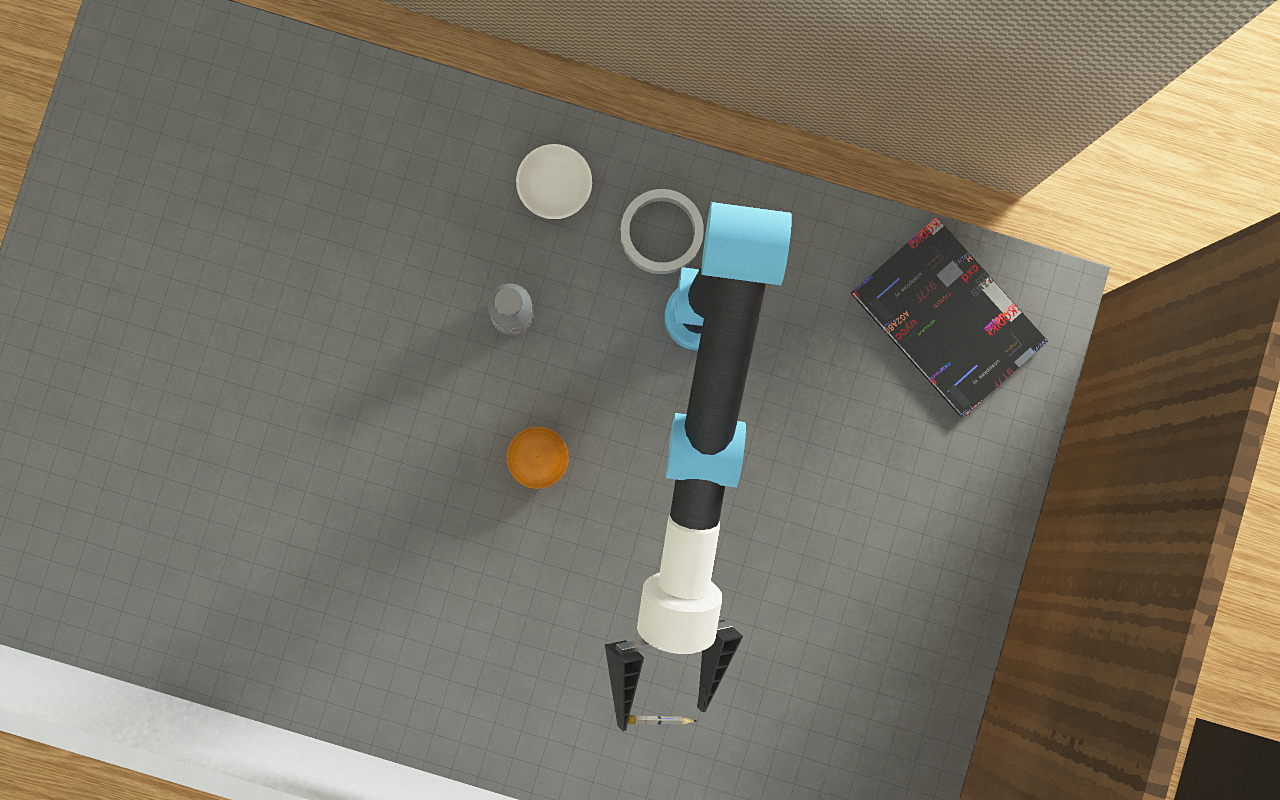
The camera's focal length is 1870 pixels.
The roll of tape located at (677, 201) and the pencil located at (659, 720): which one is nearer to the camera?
Closer: the pencil
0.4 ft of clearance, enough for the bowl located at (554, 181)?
yes
